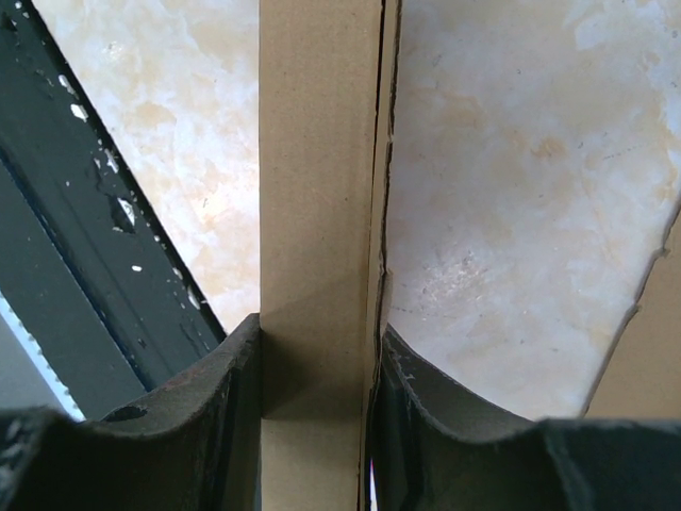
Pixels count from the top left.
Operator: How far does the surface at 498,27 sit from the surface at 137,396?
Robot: I'd say 11.7 in.
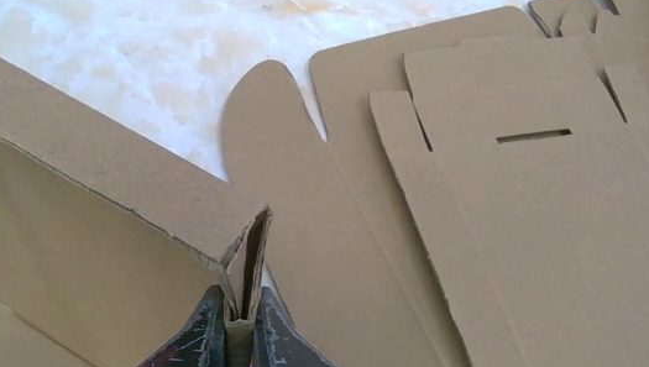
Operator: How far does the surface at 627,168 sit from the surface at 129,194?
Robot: I'd say 12.0 in.
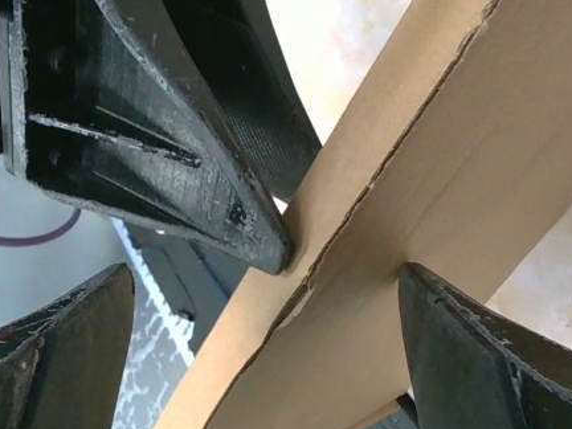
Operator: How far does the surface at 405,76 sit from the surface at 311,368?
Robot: I'd say 3.7 in.
